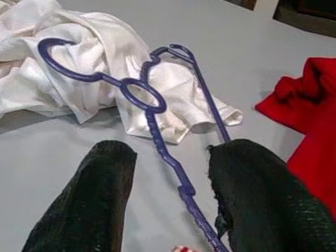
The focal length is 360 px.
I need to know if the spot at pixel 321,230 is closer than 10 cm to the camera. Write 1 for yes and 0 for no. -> 1
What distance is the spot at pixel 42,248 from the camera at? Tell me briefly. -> Roughly 6.3 cm.
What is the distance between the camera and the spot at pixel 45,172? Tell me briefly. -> Looks like 26.6 cm.
